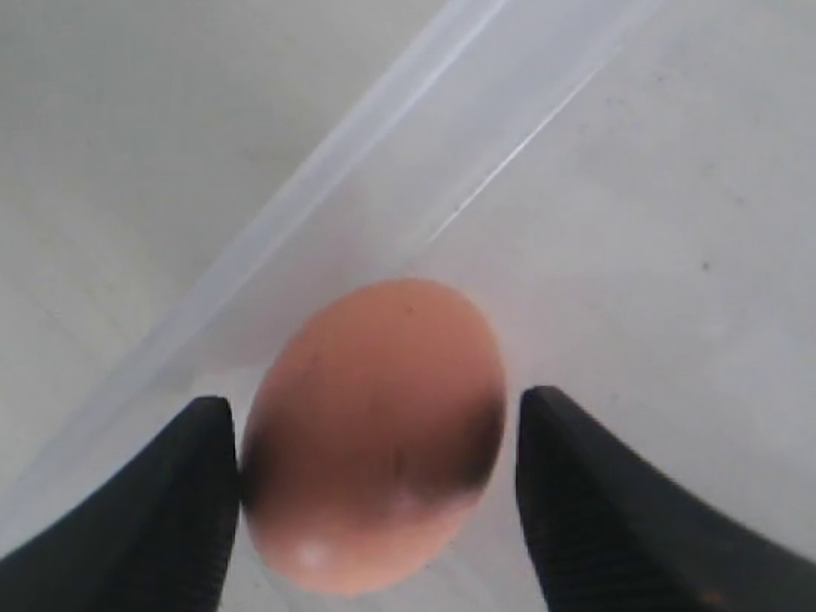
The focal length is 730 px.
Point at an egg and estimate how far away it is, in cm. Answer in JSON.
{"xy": [376, 435], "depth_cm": 11.3}
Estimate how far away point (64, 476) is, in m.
0.191
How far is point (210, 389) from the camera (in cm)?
17.8
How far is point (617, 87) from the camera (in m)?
0.151
